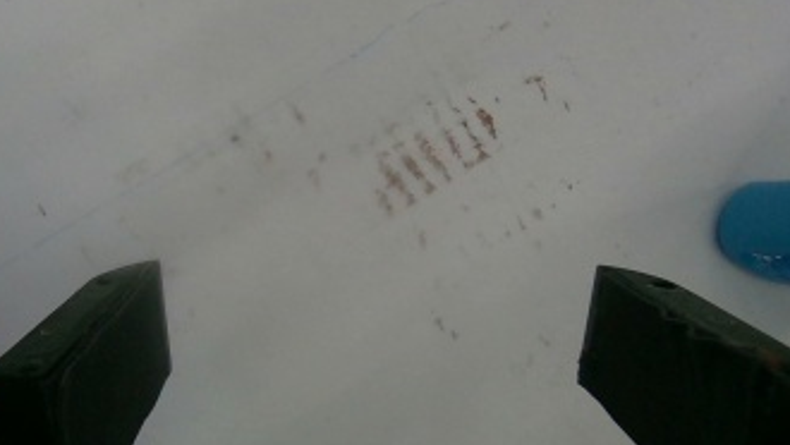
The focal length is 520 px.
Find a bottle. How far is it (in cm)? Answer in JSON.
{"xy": [779, 228], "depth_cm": 24.9}
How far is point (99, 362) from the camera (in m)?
0.073
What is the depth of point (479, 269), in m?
0.268
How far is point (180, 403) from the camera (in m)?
0.253
